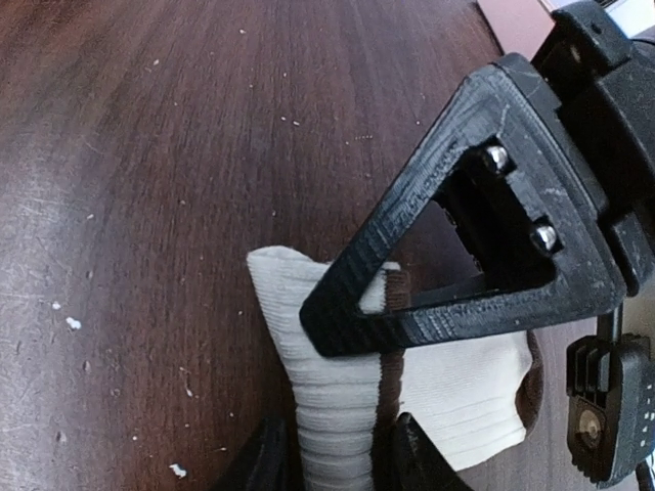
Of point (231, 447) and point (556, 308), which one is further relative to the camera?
point (231, 447)

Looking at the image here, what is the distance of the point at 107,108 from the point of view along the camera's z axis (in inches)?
3.89

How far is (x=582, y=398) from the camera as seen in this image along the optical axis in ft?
0.302

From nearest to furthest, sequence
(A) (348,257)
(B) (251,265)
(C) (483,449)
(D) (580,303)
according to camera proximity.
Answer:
(D) (580,303), (A) (348,257), (B) (251,265), (C) (483,449)

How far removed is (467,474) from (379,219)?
124mm

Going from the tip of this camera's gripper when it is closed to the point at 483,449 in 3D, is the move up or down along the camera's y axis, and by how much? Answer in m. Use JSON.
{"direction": "down", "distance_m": 0.040}

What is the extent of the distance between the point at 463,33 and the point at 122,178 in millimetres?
337

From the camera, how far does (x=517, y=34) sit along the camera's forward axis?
0.314 m

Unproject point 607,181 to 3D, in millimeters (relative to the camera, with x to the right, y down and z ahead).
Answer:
(63, -14, 61)

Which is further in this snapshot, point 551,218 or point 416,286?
point 416,286

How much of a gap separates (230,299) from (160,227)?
31 millimetres

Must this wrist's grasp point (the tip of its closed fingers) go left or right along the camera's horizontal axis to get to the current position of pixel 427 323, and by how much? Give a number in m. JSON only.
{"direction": "right", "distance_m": 0.021}

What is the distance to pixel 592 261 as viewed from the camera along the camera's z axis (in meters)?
0.061

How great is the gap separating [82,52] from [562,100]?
0.543 feet

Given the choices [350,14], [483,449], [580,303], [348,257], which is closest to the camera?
[580,303]

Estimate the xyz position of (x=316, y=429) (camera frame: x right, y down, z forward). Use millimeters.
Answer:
(-4, 50, 84)

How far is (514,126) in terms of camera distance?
0.214ft

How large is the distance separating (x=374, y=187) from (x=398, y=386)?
0.086m

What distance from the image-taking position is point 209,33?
132mm

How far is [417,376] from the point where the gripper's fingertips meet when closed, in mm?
45

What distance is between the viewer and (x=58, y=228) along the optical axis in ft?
0.265

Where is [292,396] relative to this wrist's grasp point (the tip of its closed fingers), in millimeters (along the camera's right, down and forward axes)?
(-14, -7, 9)

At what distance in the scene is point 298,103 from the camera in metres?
0.143

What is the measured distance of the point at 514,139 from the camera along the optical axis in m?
0.066

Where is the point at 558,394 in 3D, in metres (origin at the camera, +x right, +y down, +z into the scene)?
(0.144, 0.097, 0.175)

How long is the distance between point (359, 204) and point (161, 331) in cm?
8.9

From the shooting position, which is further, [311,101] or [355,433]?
[311,101]
